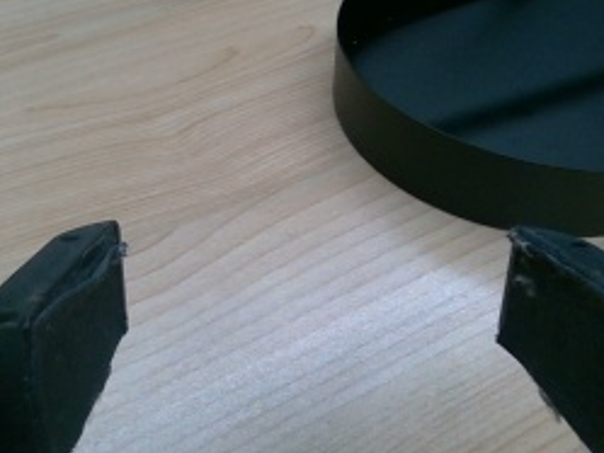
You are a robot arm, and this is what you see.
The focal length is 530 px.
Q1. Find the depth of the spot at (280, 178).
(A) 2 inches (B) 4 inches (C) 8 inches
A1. C

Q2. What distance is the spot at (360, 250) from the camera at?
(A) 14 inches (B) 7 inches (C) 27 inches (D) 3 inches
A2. B

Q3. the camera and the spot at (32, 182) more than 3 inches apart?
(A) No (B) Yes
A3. B

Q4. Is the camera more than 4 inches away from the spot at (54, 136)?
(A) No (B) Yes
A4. B

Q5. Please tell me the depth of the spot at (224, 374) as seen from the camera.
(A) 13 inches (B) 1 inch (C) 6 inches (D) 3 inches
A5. C

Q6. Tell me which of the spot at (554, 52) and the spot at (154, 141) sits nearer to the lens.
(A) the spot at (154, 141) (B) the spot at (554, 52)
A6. A

